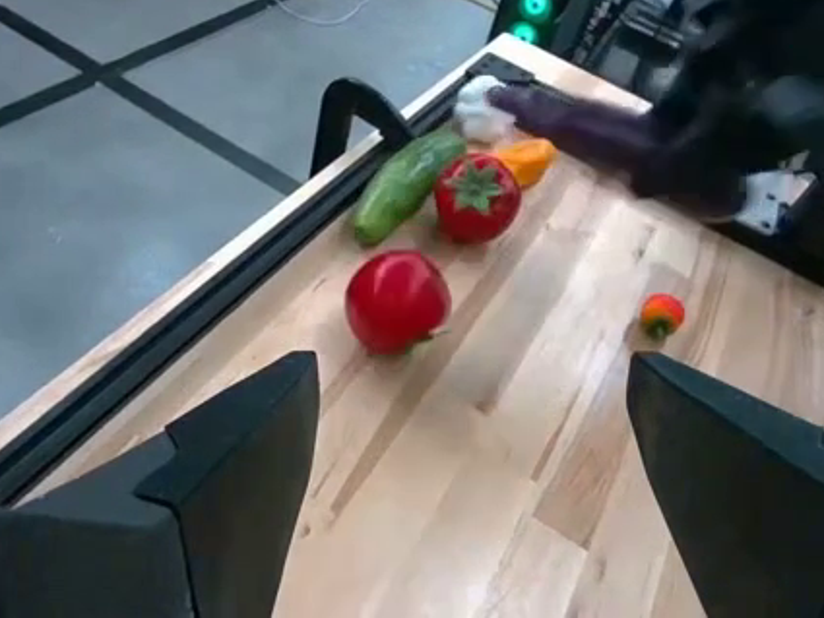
Q1. teleop here, will the red apple fit between the pads at 6 in open? (yes/no)
A1. yes

Q2. Which is further into the scene, the red tomato or the red apple?
A2. red tomato

Q3. Please tell me the depth of the orange carrot as seen from the camera. Use inches. Digits only.
A3. 22.6

Q4. Guess how far the green cucumber is from the lens. Use inches. Digits only.
A4. 19.8

